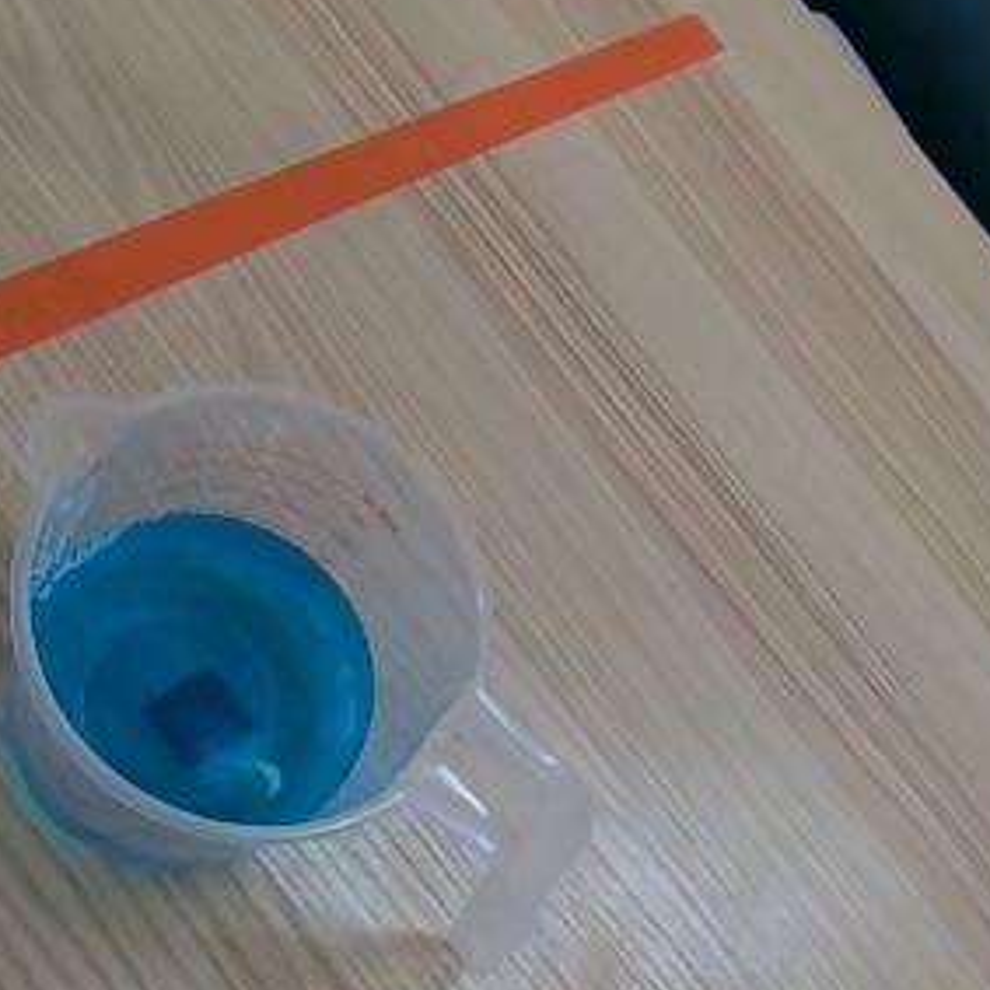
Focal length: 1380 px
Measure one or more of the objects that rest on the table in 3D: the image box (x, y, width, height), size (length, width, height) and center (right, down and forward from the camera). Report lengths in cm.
clear plastic measuring cup: [3, 388, 588, 578]; [16.0, 9.0, 8.3]; [-3.4, 4.6, 32.3] cm

